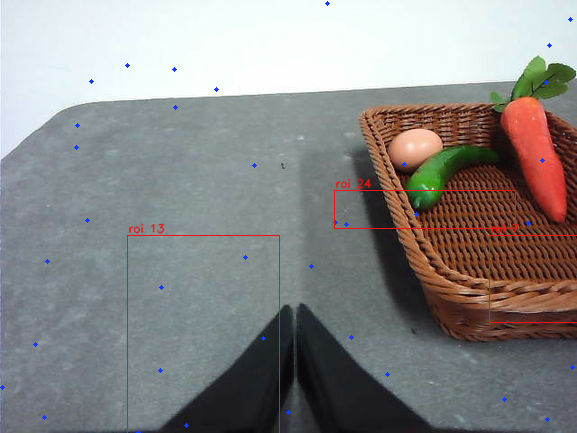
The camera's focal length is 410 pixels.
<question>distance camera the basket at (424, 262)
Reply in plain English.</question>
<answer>Seen from the camera, the basket at (424, 262) lies at a depth of 0.225 m.</answer>
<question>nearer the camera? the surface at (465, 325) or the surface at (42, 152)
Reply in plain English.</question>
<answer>Weighing the surface at (465, 325) against the surface at (42, 152) for camera distance, the nearer is the surface at (465, 325).</answer>
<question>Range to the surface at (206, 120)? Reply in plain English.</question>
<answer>The depth of the surface at (206, 120) is 0.607 m.</answer>
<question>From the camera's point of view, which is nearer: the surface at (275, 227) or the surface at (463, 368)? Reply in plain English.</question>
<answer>Of the surface at (275, 227) and the surface at (463, 368), the shallower in depth is the surface at (463, 368).</answer>
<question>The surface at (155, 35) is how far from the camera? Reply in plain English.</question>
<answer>The surface at (155, 35) appears at a camera distance of 0.640 m.</answer>
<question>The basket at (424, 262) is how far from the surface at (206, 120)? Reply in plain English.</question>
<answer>Taking depth into account, the surface at (206, 120) and the basket at (424, 262) are 0.463 m apart.</answer>
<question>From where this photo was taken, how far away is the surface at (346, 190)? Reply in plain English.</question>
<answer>In camera coordinates, the surface at (346, 190) has a depth of 0.424 m.</answer>
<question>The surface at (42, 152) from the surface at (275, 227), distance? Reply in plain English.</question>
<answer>The estimated distance from the surface at (275, 227) to the surface at (42, 152) is 0.350 m.</answer>
